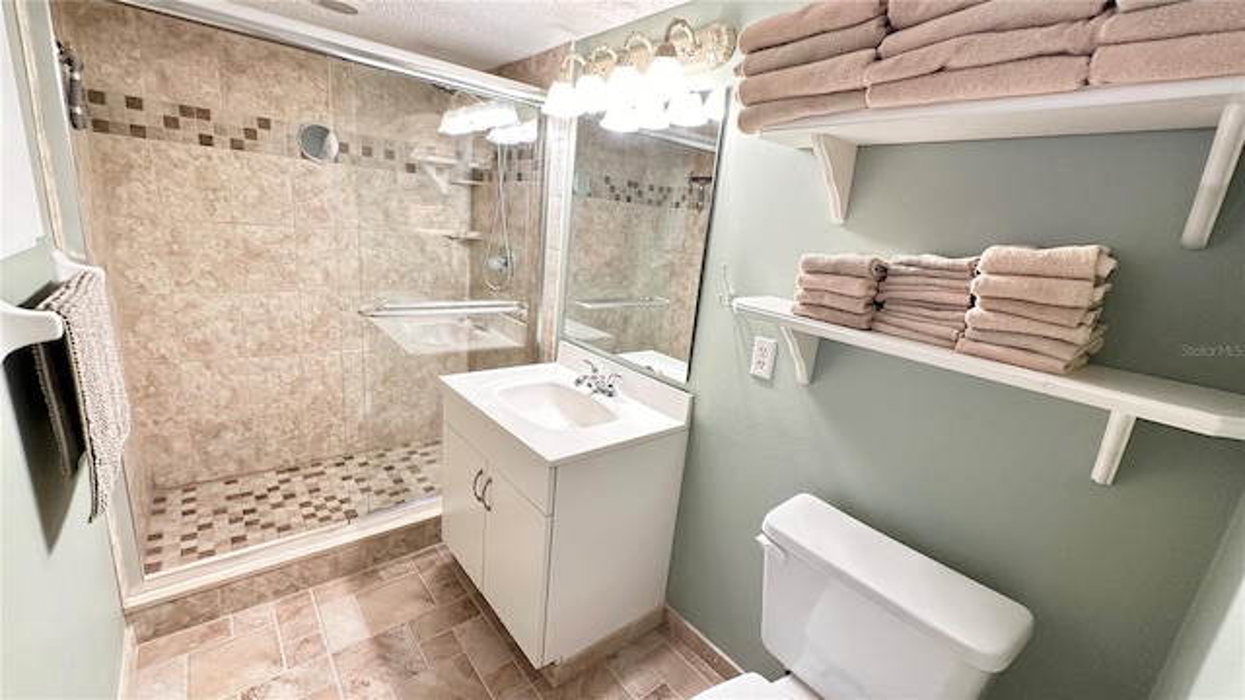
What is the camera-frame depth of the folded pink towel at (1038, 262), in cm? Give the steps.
Edge pixels: (977, 262), (1116, 262)
Physical size parallel to the image plane ~ 21.6 cm
Size in pixels = 1116 - 977 = 139 px
Focal length ~ 510 px
Depth = focal length * physical size / size in pixels = 510 * 21.6 / 139 = 79.3 cm
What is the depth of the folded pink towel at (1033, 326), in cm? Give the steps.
Edge pixels: (964, 315), (1096, 336)
Physical size parallel to the image plane ~ 21.6 cm
Size in pixels = sqrt((1096 - 964)**2 + (336 - 315)**2) = 134 px
Depth = focal length * physical size / size in pixels = 510 * 21.6 / 134 = 82.2 cm
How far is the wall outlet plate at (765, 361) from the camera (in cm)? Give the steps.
Edge pixels: (767, 337), (759, 379)
Physical size parallel to the image plane ~ 12.0 cm
Size in pixels = sqrt((767 - 759)**2 + (379 - 337)**2) = 43 px
Depth = focal length * physical size / size in pixels = 510 * 12.0 / 43 = 142.3 cm
